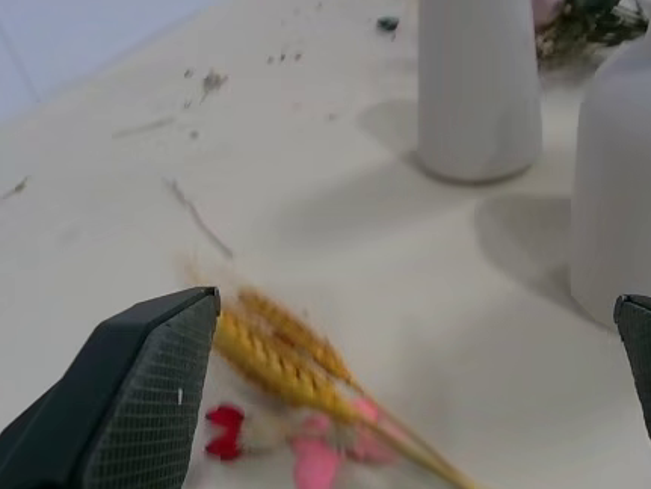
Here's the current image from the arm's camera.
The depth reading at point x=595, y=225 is 22.7 centimetres.
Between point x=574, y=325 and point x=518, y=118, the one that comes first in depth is point x=574, y=325.
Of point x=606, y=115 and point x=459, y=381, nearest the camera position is point x=606, y=115.
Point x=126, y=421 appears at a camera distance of 6.8 centimetres.
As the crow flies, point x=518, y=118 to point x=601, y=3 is 16.7 centimetres.
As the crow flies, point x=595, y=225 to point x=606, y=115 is 4.5 centimetres.
